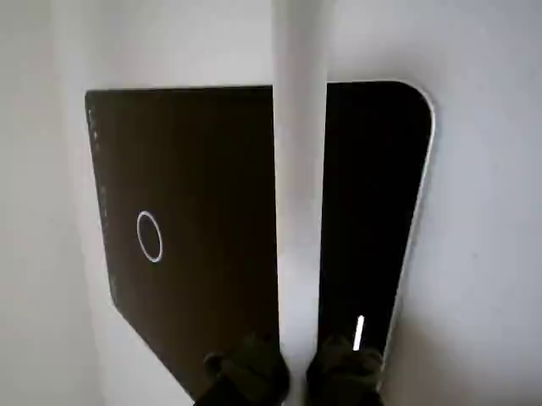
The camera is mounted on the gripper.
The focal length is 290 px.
Tell me how far it is between the surface at [451, 225] and the surface at [434, 257].
That's roughly 0.4 inches.
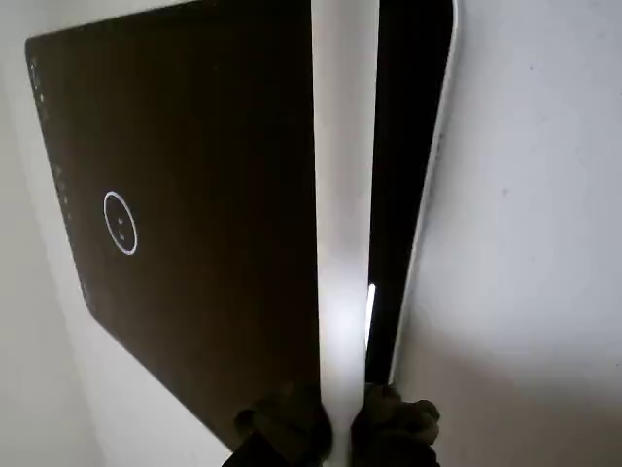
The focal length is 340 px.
Tell me how far it is between the surface at [23, 360] and the surface at [47, 368].
That's roughly 1.3 inches.
